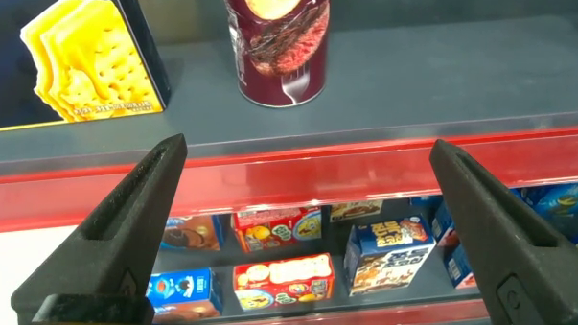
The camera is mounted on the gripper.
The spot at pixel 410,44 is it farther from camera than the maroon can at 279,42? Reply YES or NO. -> YES.
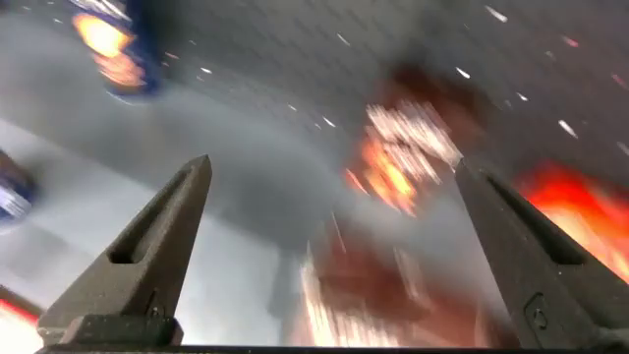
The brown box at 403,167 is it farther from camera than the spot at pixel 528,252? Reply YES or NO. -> YES.
